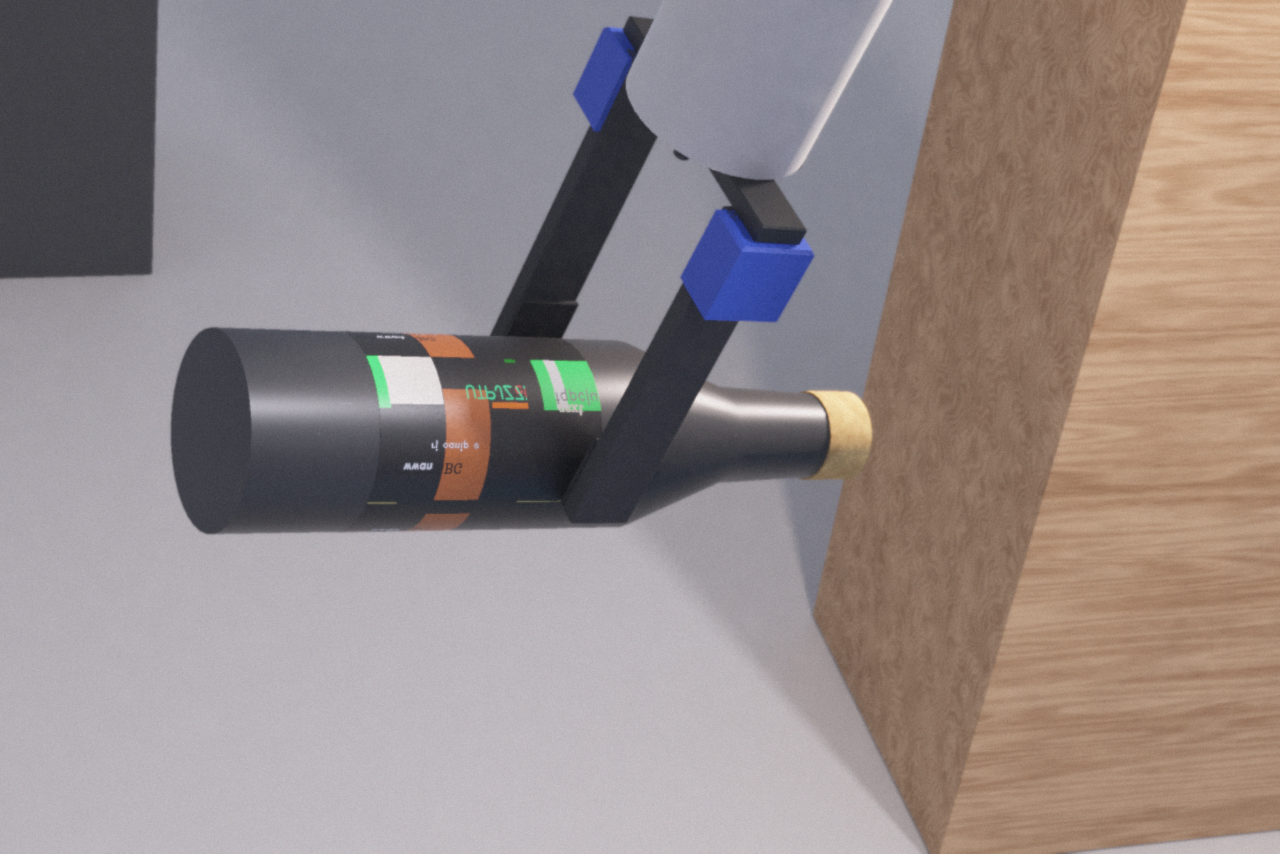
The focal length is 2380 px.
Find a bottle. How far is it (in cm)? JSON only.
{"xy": [455, 431], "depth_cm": 69.8}
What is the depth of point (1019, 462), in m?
1.71
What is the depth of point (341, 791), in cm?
186.8
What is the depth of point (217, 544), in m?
2.10
